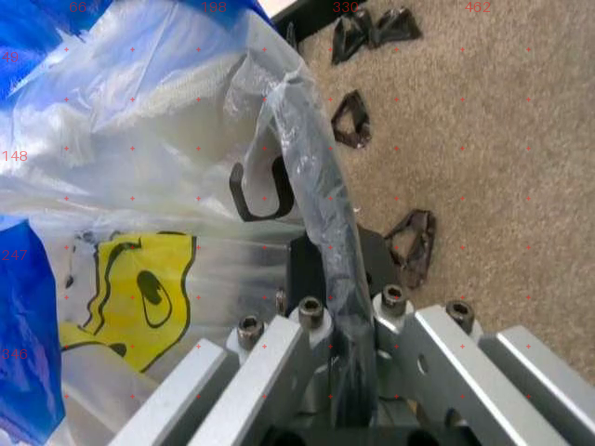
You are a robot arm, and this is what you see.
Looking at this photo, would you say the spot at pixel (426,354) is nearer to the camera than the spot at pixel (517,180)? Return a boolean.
True
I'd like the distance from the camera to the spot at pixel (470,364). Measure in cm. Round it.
7 cm.
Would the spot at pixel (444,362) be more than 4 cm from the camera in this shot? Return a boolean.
True
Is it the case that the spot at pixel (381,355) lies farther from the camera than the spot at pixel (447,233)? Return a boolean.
False
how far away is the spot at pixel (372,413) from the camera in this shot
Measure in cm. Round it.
9 cm.
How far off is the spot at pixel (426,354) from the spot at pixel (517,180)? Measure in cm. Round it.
31 cm.
